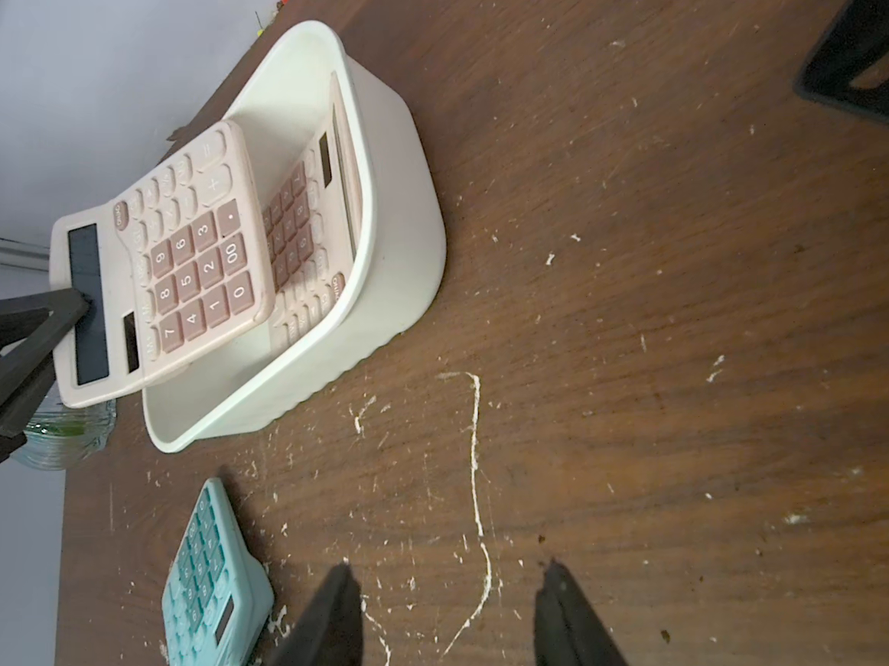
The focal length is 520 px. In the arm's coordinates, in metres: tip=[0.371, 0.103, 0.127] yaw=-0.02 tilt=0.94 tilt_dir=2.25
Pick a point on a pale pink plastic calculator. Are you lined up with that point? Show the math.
Pale pink plastic calculator: at (180, 257)
Spot straight below the gripper: (668, 515)
Gap right in the picture: about -0.211 m
Gap up in the picture: about 0.107 m
Picture right, in the arm's axes = (cos(yaw), sin(yaw)) = (cos(-0.02), sin(-0.02)) = (1.000, -0.020)
Picture up, in the arm's axes = (-sin(yaw), cos(yaw)) = (0.020, 1.000)
Move = gap right * picture right + gap up * picture up = -0.211 * (1.000, -0.020) + 0.107 * (0.020, 1.000) = (-0.209, 0.111) m
Target = tip + move = (0.371, 0.103) + (-0.209, 0.111) = (0.162, 0.214) m
Distance to move = sqrt((-0.209)^2 + 0.111^2) = 0.237 m
Lined up (within 0.02 m)? 0.237 >= 0.02, so no
